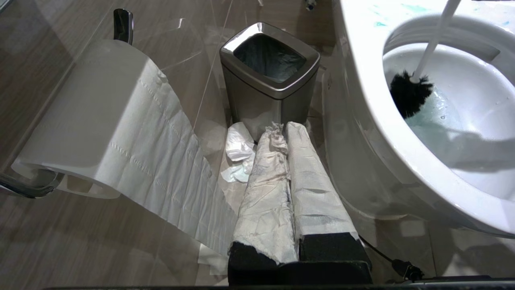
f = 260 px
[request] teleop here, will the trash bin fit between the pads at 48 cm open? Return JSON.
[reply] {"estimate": true}
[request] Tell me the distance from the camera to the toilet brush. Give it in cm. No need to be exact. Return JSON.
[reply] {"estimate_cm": 60}
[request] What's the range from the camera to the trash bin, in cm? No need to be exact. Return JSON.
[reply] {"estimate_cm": 76}
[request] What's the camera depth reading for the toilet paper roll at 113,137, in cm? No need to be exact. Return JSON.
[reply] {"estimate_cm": 18}
